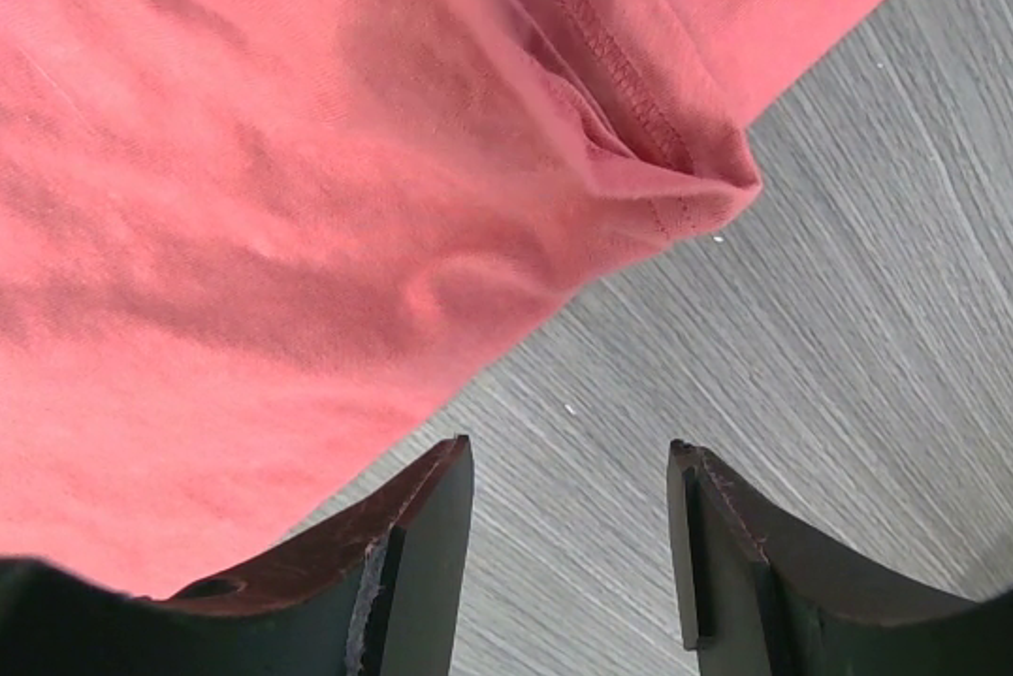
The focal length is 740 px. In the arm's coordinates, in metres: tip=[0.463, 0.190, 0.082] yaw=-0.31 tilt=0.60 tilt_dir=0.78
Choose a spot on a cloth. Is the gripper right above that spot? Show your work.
Cloth: pixel (302, 162)
Where the gripper would land: (509, 364)
Gap right in the image ≈ -0.046 m
Gap up in the image ≈ 0.057 m
Image right, in the arm's axes = (cos(yaw), sin(yaw)) = (cos(-0.31), sin(-0.31)) = (0.952, -0.305)
Image up, in the arm's axes = (-sin(yaw), cos(yaw)) = (0.305, 0.952)
Move = gap right × image right + gap up × image up = -0.046 × (0.952, -0.305) + 0.057 × (0.305, 0.952) = (-0.026, 0.068) m
New position = tip + move = (0.463, 0.190) + (-0.026, 0.068) = (0.437, 0.258) m
Length of the move = √((-0.026)² + 0.068²) = 0.073 m
Lined up (within 0.02 m)? 0.073 ≥ 0.02, so no
